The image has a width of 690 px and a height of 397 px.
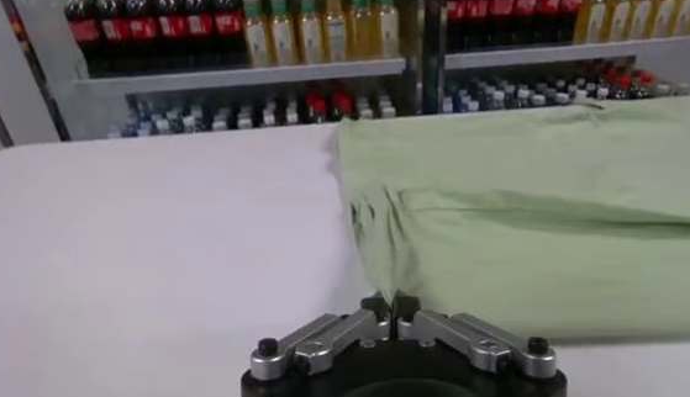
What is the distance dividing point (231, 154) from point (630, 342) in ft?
1.218

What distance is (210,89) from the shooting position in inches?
53.97

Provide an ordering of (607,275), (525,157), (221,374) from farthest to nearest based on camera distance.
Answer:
(525,157), (607,275), (221,374)

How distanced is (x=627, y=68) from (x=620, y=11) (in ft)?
0.916

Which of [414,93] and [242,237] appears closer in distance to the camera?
[242,237]

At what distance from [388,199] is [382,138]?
0.127 meters

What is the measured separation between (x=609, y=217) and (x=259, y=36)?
1.021m

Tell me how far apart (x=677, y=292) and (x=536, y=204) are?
0.110 meters

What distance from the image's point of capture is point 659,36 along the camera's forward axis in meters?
1.203

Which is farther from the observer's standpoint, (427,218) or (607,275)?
(427,218)

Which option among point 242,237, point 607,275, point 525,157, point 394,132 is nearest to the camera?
point 607,275

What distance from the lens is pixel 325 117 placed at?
4.017 feet

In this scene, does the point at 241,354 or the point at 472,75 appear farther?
the point at 472,75

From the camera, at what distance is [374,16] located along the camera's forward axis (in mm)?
1126

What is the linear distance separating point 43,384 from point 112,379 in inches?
1.35

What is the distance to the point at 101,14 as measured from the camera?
105.7 cm

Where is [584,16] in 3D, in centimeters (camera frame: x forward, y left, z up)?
(116.7, -70.7, 53.7)

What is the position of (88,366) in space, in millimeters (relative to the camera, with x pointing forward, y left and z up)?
(218, 135, -89)

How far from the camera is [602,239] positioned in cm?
27.7

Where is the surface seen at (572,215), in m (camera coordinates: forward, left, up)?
(0.304, -0.175, -0.013)

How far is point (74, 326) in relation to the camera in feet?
0.800

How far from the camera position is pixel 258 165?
408 mm

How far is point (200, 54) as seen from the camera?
1.130 metres
